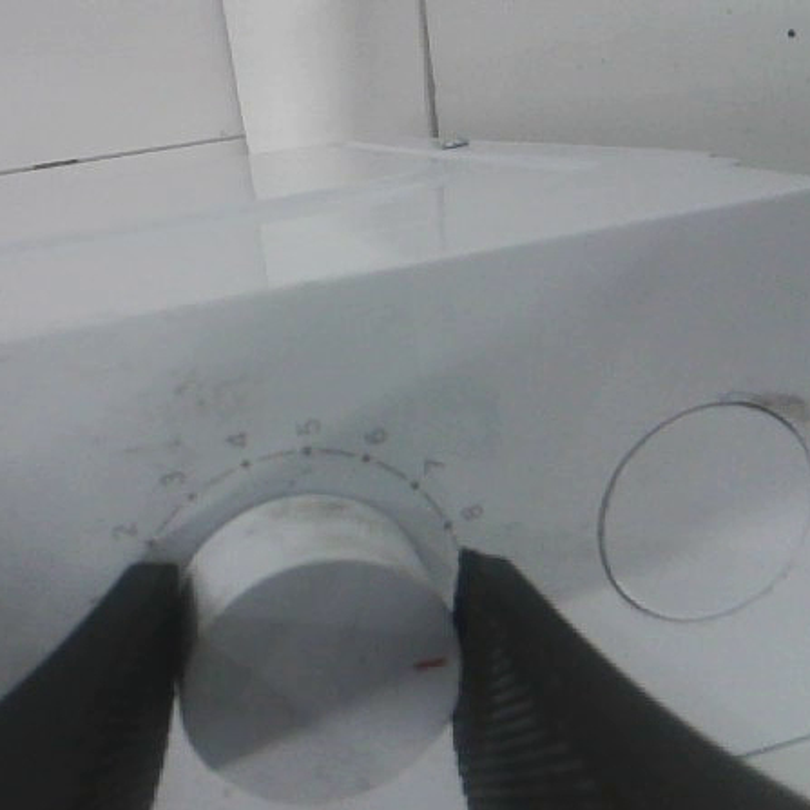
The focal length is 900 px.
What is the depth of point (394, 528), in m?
0.121
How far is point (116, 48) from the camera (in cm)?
82.6
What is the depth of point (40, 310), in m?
0.125
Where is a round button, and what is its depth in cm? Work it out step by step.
Pixel: (709, 513)
Endpoints: (629, 602), (785, 421)
Apparent size = √((785 − 629)² + (602 − 421)²) = 239 px
Physical size ≈ 3.6 cm
Distance = focal length × physical size / apparent size = 900 × 3.6 / 239 = 13.6 cm
